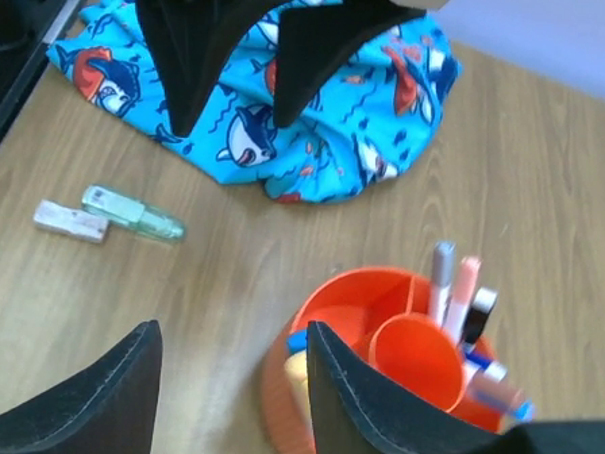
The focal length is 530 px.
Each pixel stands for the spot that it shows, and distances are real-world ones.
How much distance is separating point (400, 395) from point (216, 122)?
424 millimetres

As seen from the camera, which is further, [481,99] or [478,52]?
[478,52]

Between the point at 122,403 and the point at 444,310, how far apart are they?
30.3 cm

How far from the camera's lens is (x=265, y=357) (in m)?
0.411

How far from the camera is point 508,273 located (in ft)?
1.744

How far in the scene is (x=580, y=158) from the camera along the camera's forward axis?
2.140 feet

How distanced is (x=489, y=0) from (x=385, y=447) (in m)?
0.731

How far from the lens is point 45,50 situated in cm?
48.8

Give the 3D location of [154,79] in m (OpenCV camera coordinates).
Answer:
(-0.138, -0.137, 0.493)

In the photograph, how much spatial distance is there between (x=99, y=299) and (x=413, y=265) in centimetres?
28.0

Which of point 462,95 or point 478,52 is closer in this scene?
point 462,95

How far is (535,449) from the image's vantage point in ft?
0.113

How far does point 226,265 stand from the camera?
0.439 metres

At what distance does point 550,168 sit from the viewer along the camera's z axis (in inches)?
24.67

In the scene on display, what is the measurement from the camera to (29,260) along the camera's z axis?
15.28 inches

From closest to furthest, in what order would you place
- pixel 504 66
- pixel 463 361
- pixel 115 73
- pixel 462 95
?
pixel 463 361 → pixel 115 73 → pixel 462 95 → pixel 504 66

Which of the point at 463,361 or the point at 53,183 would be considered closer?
the point at 463,361

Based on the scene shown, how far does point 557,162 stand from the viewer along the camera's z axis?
635 millimetres

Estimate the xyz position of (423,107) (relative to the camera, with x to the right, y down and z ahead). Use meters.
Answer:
(0.114, -0.113, 0.526)

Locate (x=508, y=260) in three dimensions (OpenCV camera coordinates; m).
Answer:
(0.202, 0.034, 0.540)

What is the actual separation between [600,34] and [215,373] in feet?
2.103

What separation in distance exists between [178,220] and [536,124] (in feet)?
1.482

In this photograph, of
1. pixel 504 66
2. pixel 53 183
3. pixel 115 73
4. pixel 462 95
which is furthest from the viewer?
pixel 504 66
